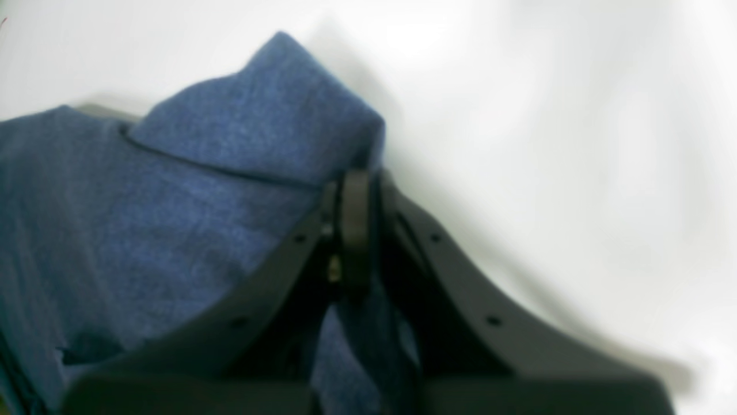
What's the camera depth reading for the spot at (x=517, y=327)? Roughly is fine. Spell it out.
fifty-five millimetres
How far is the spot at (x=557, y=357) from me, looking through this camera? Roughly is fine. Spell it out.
forty-nine millimetres
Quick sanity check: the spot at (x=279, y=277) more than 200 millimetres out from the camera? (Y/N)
N
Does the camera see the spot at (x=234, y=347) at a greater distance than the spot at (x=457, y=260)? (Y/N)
N
